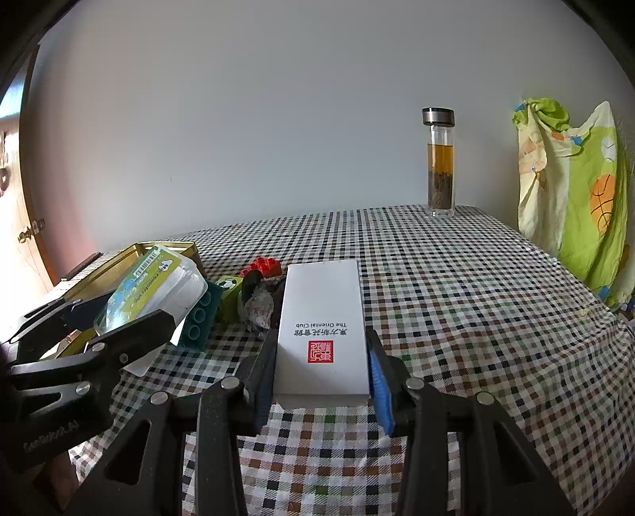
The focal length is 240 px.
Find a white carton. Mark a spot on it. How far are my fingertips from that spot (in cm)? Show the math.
Where the fingertips would meet: pixel (322, 340), depth ~ 12.9 cm
White carton: pixel (320, 361), depth ~ 9.9 cm
Ahead = object depth - fingertip depth = 9.9 - 12.9 = -3.0 cm
Right of the fingertips ~ -0.1 cm
Down from the fingertips ~ 0.1 cm
Straight-line distance = sqrt(ahead**2 + right**2 + down**2) = sqrt((-3.0)**2 + (-0.1)**2 + 0.1**2) = 3.0 cm
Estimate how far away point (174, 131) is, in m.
0.419
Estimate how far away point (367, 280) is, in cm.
26.6
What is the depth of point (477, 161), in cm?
42.9
